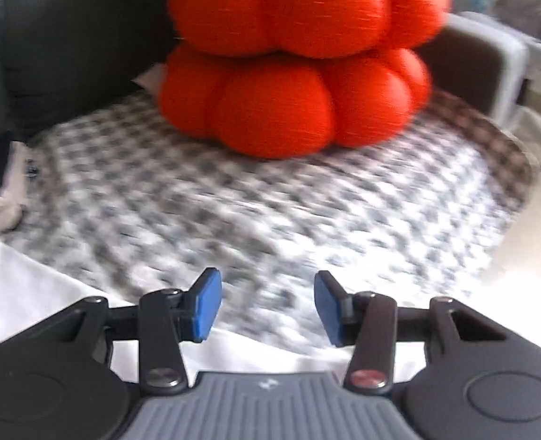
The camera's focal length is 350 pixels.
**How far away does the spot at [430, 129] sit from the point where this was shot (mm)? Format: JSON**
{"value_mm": 436}

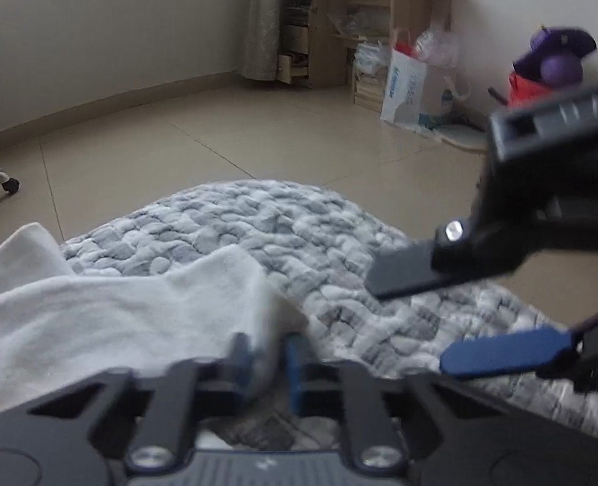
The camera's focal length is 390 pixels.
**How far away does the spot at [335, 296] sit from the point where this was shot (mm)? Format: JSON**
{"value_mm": 214}

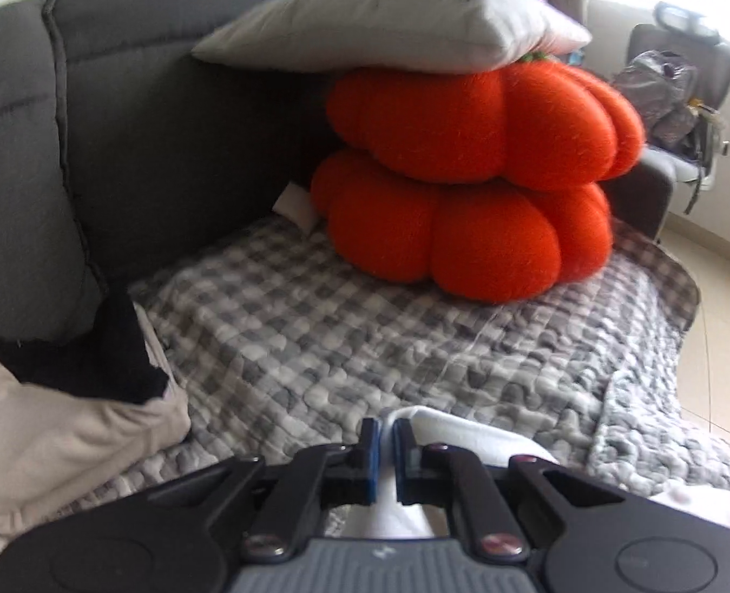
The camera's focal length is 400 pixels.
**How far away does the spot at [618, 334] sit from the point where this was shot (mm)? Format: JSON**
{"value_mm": 362}

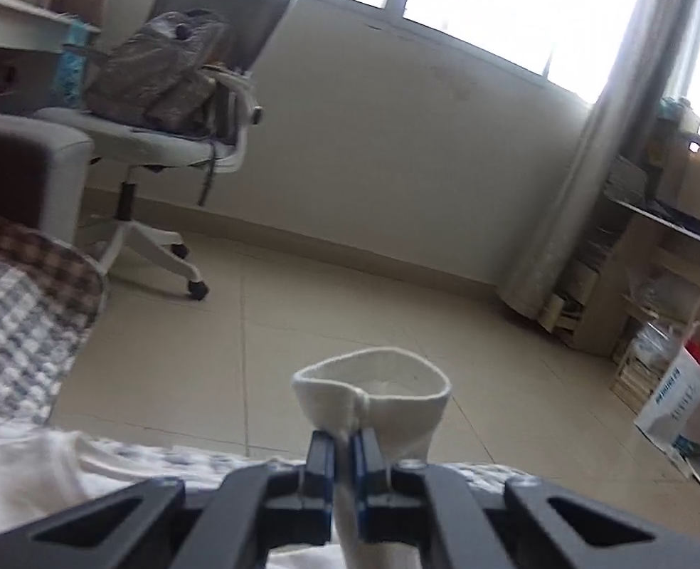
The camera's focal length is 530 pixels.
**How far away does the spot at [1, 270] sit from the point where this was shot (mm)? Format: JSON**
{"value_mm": 524}

